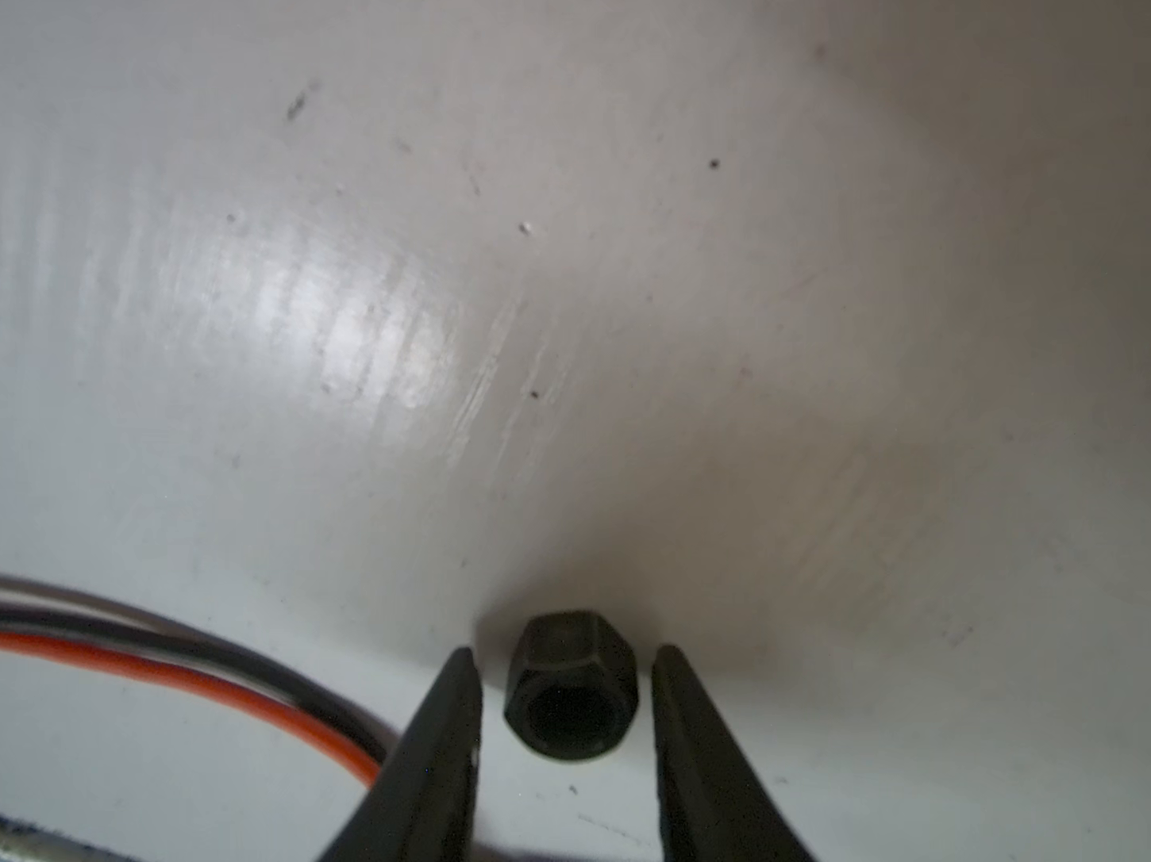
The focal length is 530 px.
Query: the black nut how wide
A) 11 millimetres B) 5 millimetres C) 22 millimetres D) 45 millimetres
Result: C
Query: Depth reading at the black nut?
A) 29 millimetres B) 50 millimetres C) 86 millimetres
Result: C
